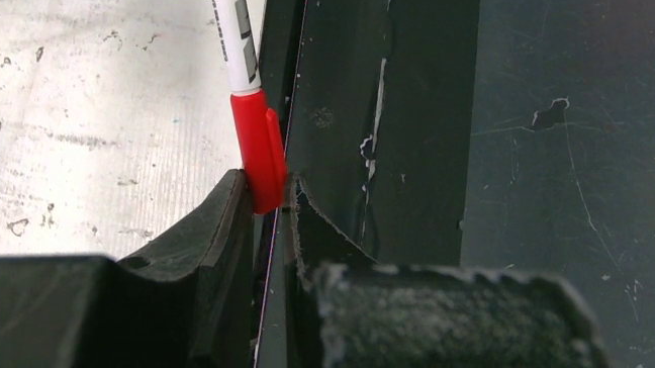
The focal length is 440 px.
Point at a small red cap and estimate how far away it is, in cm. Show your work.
Position in the image: (256, 117)
Opposite edges: (242, 155), (282, 147)
Size in pixels = √((282 - 242)² + (155 - 147)²) = 41 px
Real size ≈ 1.3 cm
Distance = focal length × real size / size in pixels = 440 × 1.3 / 41 = 14.0 cm
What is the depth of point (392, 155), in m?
0.32
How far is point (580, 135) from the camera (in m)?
0.33
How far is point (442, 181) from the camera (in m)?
0.31
